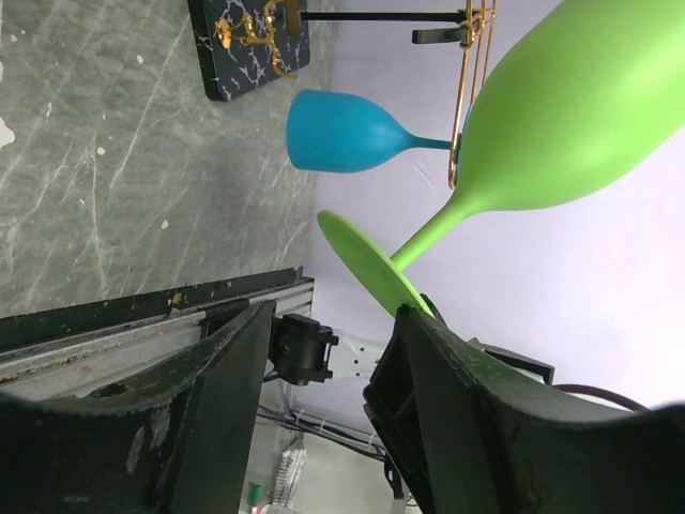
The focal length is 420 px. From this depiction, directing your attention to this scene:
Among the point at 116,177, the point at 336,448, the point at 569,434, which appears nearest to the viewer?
the point at 569,434

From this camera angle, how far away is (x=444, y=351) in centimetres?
10.1

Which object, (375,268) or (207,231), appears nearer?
(375,268)

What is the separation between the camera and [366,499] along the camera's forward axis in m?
0.94

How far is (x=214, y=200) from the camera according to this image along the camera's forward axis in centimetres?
52.3

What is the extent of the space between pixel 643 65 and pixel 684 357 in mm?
760

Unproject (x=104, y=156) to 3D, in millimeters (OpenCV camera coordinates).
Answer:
(-206, -89, 360)

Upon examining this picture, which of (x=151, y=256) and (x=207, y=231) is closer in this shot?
(x=151, y=256)

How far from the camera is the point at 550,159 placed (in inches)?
6.48

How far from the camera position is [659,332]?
713mm

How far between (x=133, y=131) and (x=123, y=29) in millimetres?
84

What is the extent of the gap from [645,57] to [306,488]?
104.2 centimetres

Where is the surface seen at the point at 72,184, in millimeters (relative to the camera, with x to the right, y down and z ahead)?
(-218, -61, 335)

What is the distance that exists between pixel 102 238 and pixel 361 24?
0.71 m

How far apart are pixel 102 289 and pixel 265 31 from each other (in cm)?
37.4

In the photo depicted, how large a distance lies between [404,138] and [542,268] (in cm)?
49.7

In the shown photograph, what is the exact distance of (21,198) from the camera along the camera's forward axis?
30.0 cm

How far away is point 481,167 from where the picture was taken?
0.18 m

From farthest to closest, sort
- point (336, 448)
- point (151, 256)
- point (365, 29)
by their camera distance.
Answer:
1. point (336, 448)
2. point (365, 29)
3. point (151, 256)

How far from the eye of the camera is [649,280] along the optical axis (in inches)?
28.00

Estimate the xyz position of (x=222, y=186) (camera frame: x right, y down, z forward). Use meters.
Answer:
(-0.152, -0.093, 0.534)

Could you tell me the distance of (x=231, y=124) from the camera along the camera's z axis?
0.53 m
